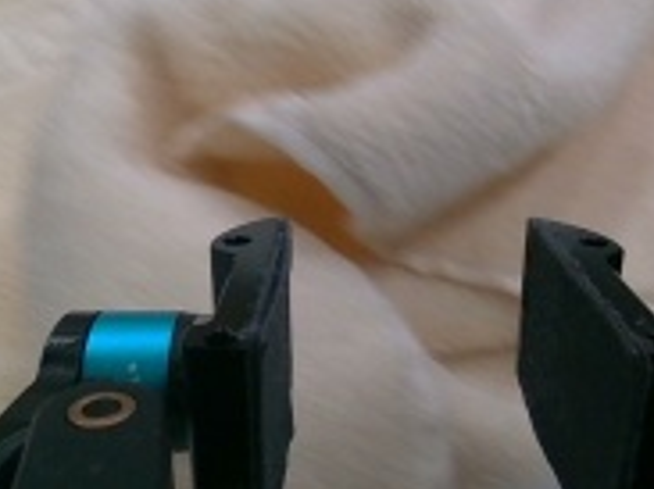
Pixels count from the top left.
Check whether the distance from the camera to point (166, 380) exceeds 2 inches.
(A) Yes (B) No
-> A
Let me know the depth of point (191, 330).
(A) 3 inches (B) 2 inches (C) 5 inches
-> A
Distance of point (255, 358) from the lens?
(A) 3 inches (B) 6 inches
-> A
